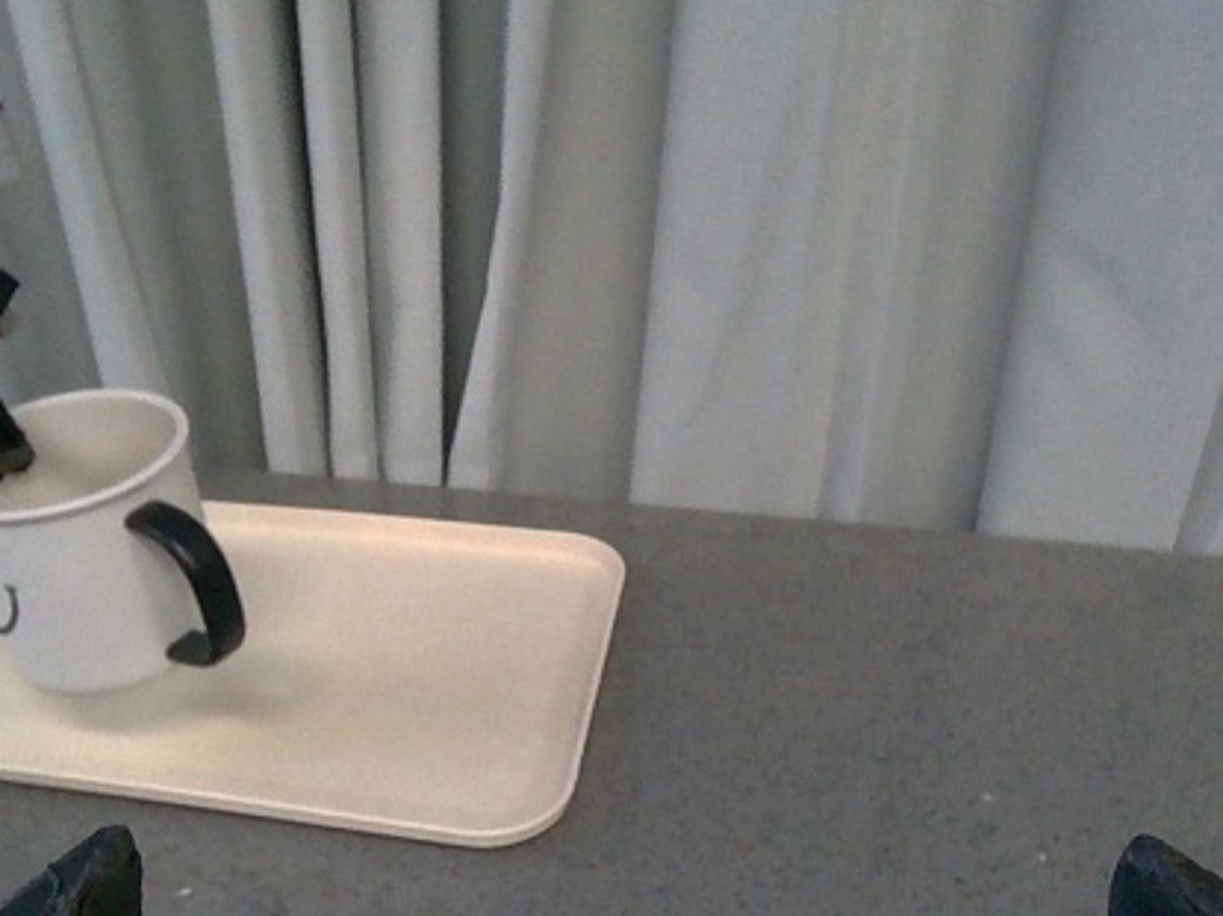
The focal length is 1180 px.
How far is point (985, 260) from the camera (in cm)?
58.2
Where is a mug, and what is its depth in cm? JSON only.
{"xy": [95, 564], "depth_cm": 43.2}
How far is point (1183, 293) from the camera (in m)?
0.529
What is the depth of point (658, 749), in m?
0.488
